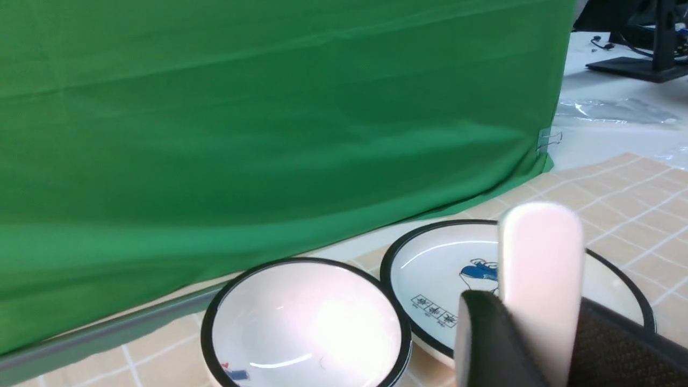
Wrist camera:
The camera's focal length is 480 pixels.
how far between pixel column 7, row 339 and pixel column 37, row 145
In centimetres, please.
12.6 cm

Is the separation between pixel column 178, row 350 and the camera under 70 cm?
yes

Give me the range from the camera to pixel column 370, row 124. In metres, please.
0.423 m

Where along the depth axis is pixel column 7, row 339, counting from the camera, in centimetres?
30.7 cm

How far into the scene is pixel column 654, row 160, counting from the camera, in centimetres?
63.9 cm

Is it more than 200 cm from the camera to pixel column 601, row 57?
no

